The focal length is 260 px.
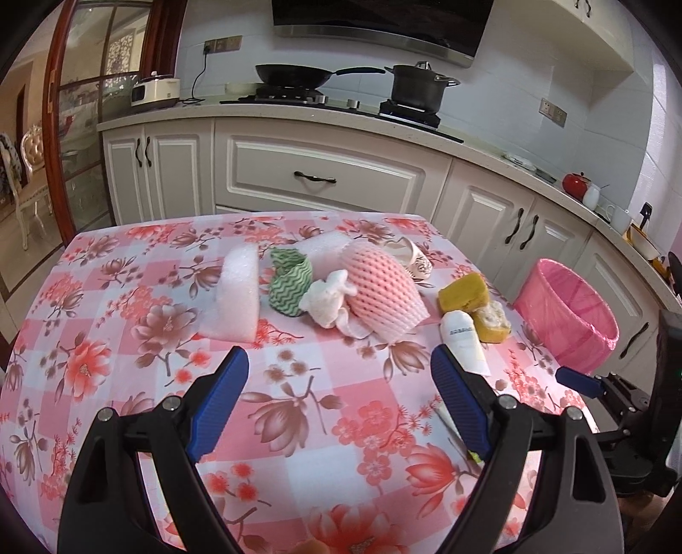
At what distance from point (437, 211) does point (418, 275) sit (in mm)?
423

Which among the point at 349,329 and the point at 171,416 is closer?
the point at 171,416

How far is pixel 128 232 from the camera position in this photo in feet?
1.21

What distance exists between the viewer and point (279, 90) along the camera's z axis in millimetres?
755

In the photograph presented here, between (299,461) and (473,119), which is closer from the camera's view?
(299,461)

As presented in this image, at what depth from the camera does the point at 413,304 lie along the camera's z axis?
27.7cm

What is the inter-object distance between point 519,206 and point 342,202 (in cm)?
55.2

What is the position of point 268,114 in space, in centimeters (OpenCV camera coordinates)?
(-20.1, -46.7, 61.5)

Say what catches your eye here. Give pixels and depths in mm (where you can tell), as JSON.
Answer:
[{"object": "pink floral table", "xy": [128, 354], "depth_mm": 204}, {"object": "green zigzag cloth", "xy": [290, 279], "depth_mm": 266}, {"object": "crumpled tissue", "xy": [328, 298], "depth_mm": 255}, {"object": "pink foam net", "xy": [384, 290]}, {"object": "white foam block", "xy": [237, 294], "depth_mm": 217}]

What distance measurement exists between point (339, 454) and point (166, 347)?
200 mm

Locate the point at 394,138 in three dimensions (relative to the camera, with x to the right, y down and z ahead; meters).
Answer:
(0.145, -0.377, 0.616)

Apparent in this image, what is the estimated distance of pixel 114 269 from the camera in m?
0.29

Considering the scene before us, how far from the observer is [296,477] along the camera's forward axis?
0.16 m

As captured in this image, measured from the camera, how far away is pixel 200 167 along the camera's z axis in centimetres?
77.7

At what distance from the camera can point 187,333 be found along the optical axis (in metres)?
0.25

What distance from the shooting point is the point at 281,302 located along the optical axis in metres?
0.28

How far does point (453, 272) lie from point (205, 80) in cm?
158.2

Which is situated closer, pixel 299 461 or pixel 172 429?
pixel 172 429
